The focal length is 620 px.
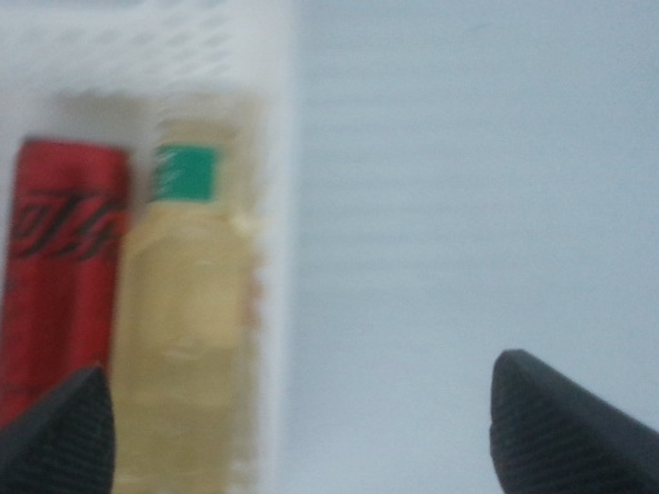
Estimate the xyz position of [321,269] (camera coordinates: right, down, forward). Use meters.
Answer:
(-0.004, 0.013, 0.362)

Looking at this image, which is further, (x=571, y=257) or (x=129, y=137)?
(x=571, y=257)

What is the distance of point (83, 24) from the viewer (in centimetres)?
24.5

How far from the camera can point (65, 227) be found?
0.283 meters

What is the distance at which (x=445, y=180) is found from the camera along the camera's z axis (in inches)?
14.67

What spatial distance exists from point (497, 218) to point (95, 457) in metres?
0.305

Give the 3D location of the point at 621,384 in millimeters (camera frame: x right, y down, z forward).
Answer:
(166, 79, 369)

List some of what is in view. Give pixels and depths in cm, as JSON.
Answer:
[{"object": "red cola can", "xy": [61, 280], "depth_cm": 28.2}, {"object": "yellow-liquid bottle", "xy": [188, 316], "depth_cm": 29.7}]

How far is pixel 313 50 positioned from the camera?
14.72 inches

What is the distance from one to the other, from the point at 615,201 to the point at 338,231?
16.4cm

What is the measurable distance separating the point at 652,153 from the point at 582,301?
0.099 meters

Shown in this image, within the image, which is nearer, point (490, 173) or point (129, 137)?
point (129, 137)

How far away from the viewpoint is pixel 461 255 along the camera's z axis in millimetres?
369

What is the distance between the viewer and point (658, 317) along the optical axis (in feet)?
1.228

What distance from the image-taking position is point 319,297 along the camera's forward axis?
14.17 inches

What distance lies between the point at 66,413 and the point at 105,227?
0.208 meters

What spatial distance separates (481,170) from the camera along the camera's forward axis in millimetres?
375

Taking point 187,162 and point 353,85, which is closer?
point 187,162
